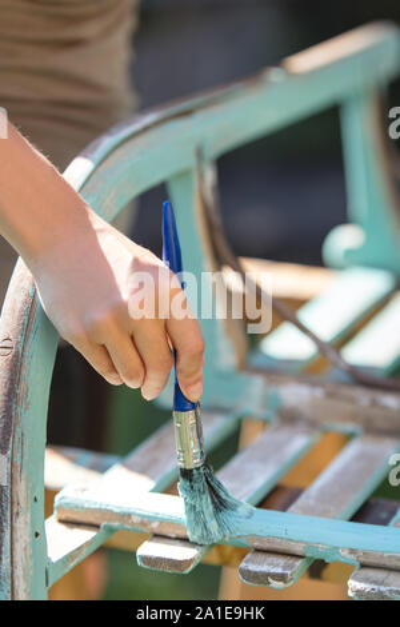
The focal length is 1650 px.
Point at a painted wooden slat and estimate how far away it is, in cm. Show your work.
Location: (128, 482)
Opposite edges: (48, 559), (215, 412)
Size in pixels = √((215 − 48)² + (559 − 412)²) = 222 px
Physical size ≈ 16.0 cm
Distance from the camera = focal length × physical size ÷ size in pixels = 1650 × 16.0 ÷ 222 = 118.9 cm
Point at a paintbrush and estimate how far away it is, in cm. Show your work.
Location: (190, 444)
Opposite edges: (166, 202), (211, 543)
Size in pixels = √((211 − 166)² + (543 − 202)²) = 344 px
Physical size ≈ 21.5 cm
Distance from the camera = focal length × physical size ÷ size in pixels = 1650 × 21.5 ÷ 344 = 103.1 cm
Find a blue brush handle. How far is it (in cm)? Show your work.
Location: (176, 267)
Opposite edges: (168, 200), (182, 408)
Size in pixels = √((182 − 168)² + (408 − 200)²) = 208 px
Physical size ≈ 12.6 cm
Distance from the camera = focal length × physical size ÷ size in pixels = 1650 × 12.6 ÷ 208 = 100.0 cm
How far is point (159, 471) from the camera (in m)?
1.19
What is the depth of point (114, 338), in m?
0.93
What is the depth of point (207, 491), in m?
1.03
